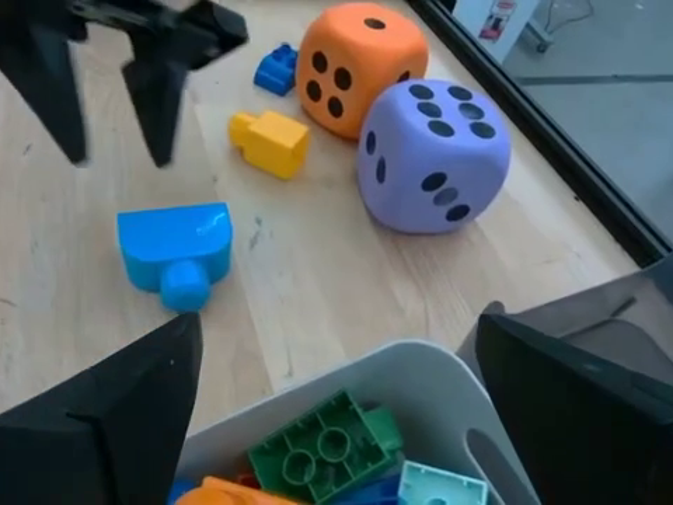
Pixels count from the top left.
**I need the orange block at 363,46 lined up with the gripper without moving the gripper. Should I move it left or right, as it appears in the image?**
left

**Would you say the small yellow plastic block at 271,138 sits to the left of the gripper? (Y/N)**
Y

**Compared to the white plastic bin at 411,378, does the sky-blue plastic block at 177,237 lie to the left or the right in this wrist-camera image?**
left

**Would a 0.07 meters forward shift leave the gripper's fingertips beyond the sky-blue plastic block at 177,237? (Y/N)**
N

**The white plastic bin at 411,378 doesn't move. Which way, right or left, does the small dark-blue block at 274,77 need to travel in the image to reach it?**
right

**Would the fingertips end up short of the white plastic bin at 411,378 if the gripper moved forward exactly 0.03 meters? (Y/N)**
Y

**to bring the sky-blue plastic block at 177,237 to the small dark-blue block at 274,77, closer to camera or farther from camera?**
farther

